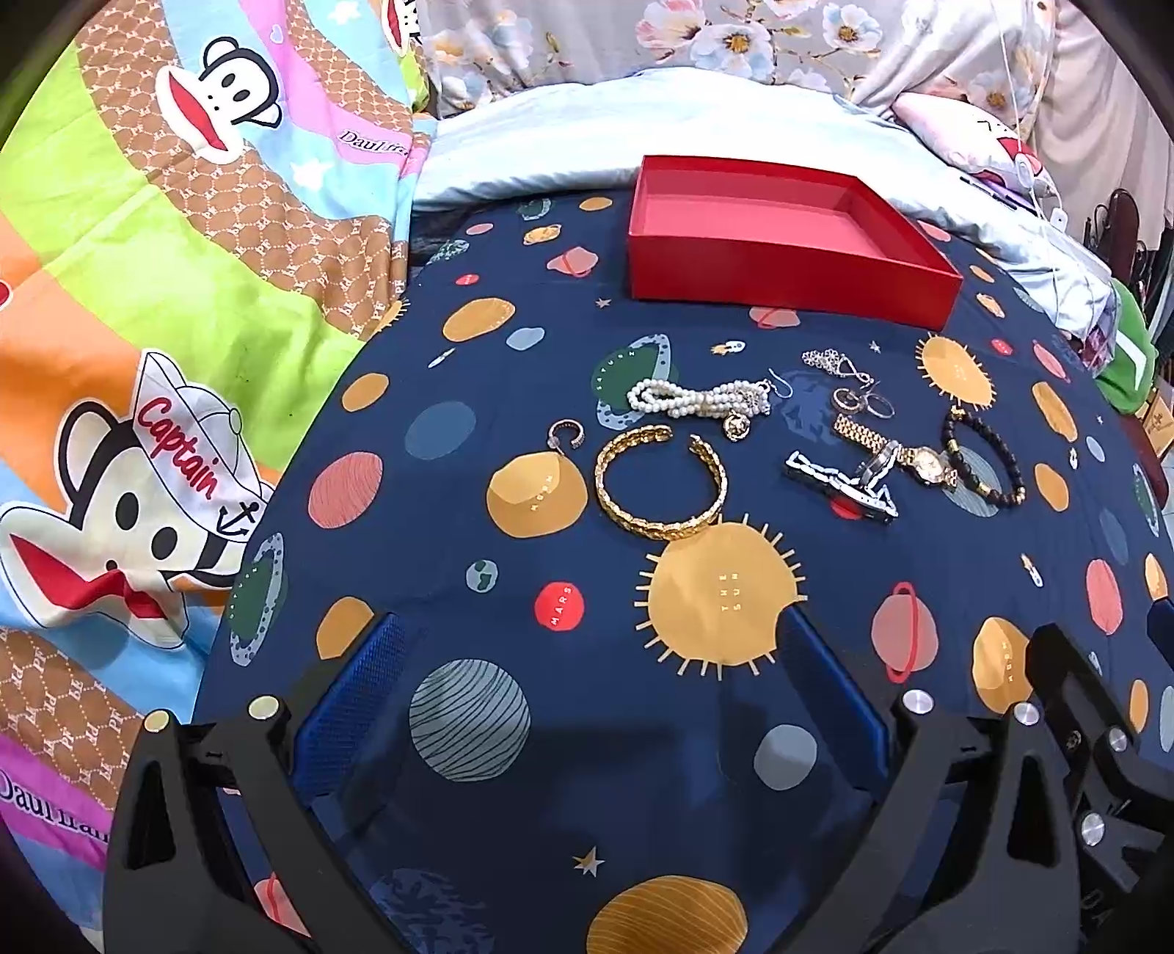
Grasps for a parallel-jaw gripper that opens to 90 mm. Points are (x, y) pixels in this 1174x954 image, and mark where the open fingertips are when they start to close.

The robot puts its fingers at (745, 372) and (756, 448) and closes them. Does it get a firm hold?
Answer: Yes

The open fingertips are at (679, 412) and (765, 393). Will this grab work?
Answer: No

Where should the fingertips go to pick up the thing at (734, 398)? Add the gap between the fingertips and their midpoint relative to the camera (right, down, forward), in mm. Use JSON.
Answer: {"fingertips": [[718, 438], [729, 372]], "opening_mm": 49, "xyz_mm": [70, -38, 220]}

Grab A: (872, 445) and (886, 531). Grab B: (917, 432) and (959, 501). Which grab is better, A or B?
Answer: A

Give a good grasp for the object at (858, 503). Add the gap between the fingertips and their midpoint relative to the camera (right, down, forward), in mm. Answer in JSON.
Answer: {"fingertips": [[872, 435], [875, 542]], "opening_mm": 64, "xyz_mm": [136, 3, 182]}

